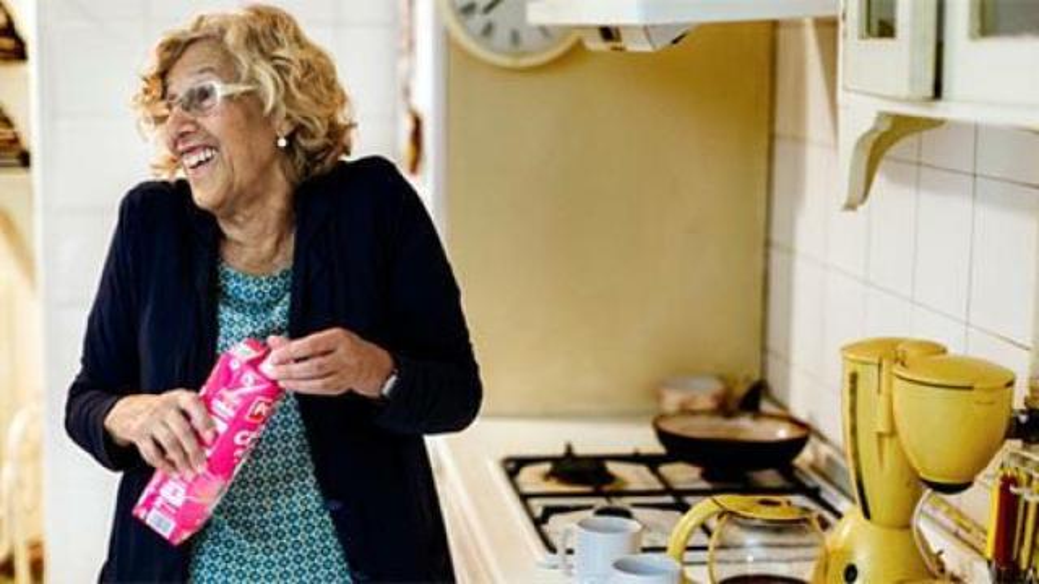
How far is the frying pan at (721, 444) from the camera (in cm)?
240.8
